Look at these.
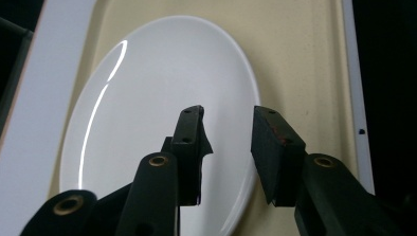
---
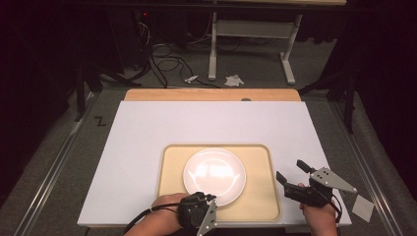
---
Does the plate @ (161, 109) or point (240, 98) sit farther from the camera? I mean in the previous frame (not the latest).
plate @ (161, 109)

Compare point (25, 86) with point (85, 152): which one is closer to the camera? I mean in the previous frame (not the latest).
point (85, 152)

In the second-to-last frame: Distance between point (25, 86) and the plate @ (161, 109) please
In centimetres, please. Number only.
34.1

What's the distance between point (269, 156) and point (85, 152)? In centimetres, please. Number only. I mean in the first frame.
20.3

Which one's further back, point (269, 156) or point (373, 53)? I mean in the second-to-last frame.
point (373, 53)

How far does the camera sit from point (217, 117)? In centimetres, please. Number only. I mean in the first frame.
15.9

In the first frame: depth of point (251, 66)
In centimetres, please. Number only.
13.8

